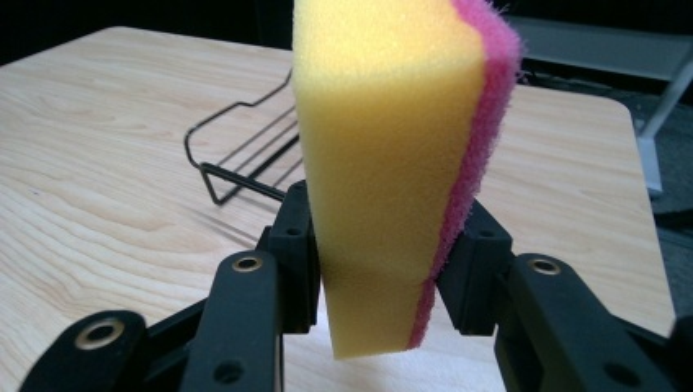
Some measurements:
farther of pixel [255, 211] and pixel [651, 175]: pixel [651, 175]
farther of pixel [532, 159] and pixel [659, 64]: pixel [659, 64]
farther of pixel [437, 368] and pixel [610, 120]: pixel [610, 120]
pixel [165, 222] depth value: 270mm
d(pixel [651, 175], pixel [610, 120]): 1114mm
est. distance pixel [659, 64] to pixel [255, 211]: 1609mm
